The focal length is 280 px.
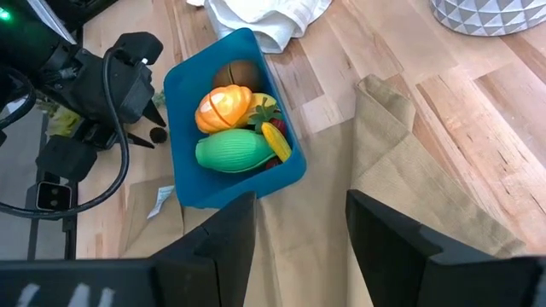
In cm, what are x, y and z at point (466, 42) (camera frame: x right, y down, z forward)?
(19.6, -11.7, 28.6)

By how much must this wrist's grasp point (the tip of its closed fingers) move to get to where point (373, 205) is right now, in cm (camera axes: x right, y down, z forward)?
(2.0, -0.2, -1.9)

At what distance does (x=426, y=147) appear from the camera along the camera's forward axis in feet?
0.87

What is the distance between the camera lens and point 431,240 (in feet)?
0.21

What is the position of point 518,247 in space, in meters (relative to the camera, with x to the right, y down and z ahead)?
(0.187, 0.073, 0.214)

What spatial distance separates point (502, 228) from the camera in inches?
8.69

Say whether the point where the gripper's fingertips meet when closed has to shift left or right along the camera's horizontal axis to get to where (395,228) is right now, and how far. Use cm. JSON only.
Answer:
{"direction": "right", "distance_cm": 2.0}

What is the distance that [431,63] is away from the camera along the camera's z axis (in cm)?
29.2

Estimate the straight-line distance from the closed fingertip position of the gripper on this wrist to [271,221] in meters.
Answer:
0.19

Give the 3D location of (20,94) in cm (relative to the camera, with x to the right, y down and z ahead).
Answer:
(-18.1, -4.2, 19.3)

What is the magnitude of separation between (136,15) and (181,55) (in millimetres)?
189

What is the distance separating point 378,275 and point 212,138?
248 millimetres

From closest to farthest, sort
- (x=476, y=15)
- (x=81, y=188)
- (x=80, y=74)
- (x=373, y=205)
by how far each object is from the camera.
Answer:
(x=373, y=205)
(x=80, y=74)
(x=476, y=15)
(x=81, y=188)

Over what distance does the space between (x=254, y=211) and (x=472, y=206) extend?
22.3 centimetres

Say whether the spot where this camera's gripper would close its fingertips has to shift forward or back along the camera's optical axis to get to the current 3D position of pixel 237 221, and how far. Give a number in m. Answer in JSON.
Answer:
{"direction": "back", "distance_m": 0.032}

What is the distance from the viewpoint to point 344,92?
318mm

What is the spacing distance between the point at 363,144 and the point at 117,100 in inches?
9.02

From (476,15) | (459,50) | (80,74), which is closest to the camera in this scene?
(80,74)

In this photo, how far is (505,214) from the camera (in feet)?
0.74

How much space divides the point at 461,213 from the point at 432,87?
0.424 feet

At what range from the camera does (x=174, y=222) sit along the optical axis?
336 millimetres

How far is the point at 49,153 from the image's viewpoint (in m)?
0.25

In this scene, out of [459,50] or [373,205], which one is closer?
[373,205]

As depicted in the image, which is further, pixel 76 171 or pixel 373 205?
pixel 76 171

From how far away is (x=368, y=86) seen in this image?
30.4 centimetres

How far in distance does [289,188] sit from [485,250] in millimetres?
178

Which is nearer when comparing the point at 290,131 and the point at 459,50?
the point at 290,131
